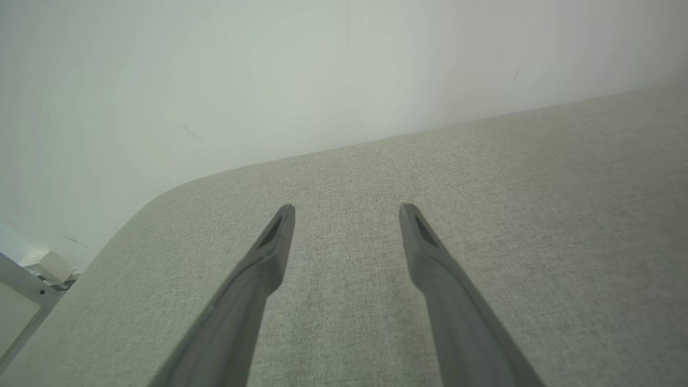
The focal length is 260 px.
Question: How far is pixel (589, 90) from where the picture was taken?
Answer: 17.7 inches

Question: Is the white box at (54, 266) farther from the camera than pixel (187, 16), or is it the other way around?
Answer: the white box at (54, 266)

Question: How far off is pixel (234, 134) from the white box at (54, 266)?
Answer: 26.6 inches

